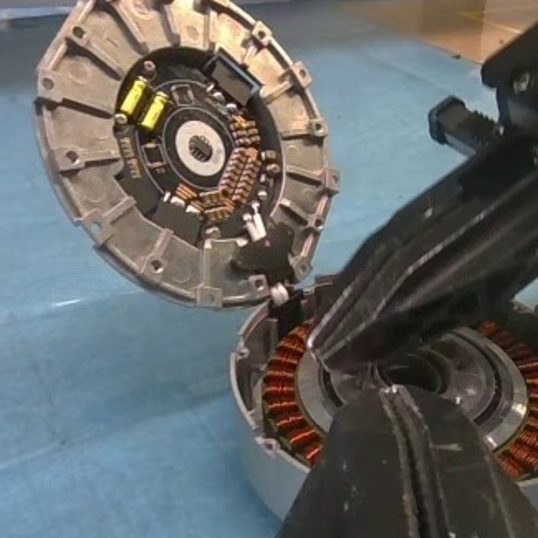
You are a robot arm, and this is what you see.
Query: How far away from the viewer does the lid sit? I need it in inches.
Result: 6.9
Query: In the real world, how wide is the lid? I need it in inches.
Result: 3.5
